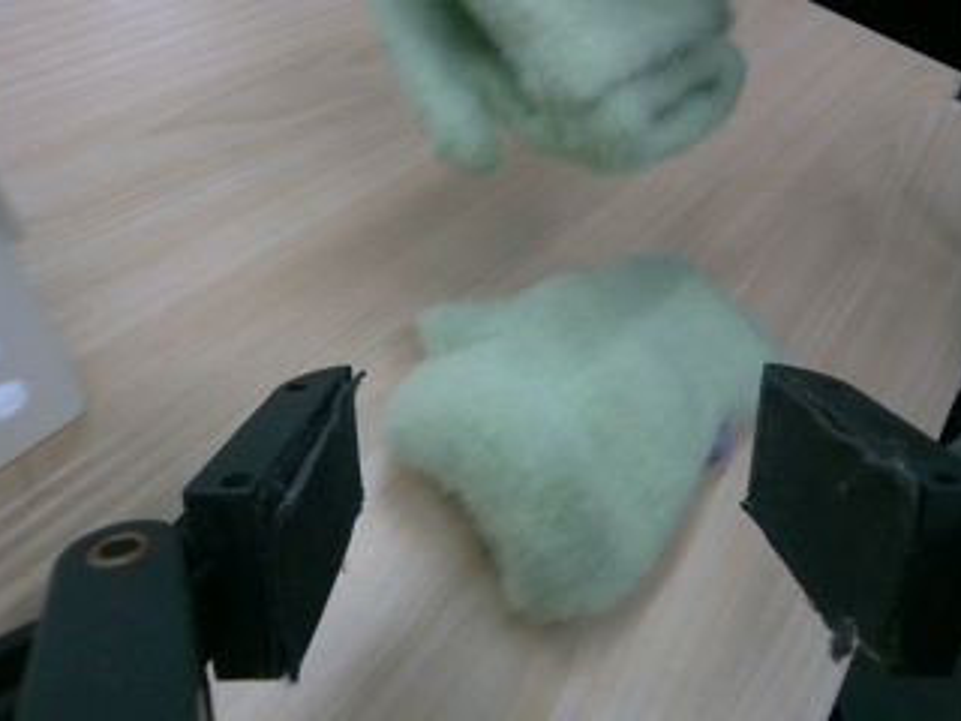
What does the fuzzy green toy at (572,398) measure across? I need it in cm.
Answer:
The fuzzy green toy at (572,398) is approximately 8.2 centimetres in width.
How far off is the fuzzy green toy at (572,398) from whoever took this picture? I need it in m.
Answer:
From the viewpoint of this photo, the fuzzy green toy at (572,398) is 0.150 metres away.
